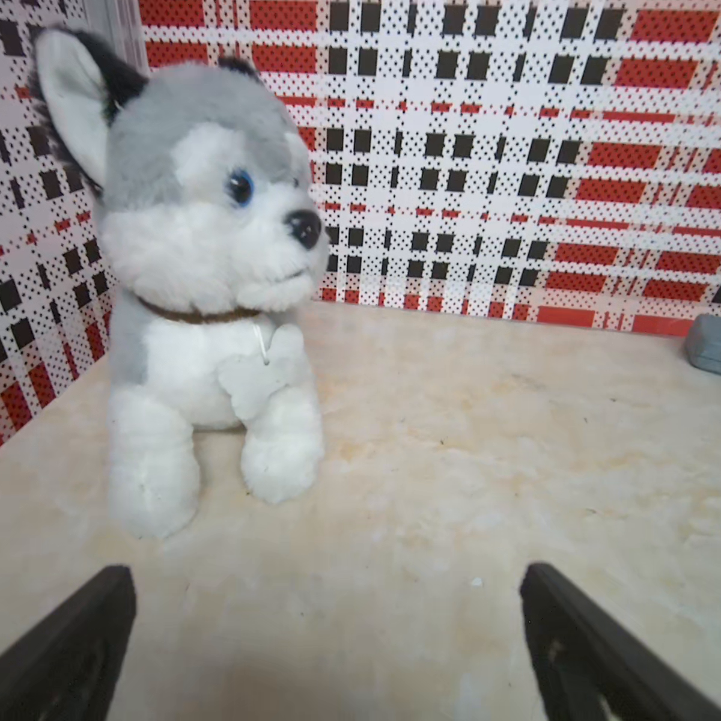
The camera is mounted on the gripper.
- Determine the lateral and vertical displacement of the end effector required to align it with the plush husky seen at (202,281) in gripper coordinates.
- Left: 0.055 m / up: 0.034 m.
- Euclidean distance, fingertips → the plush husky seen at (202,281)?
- Roughly 0.132 m.
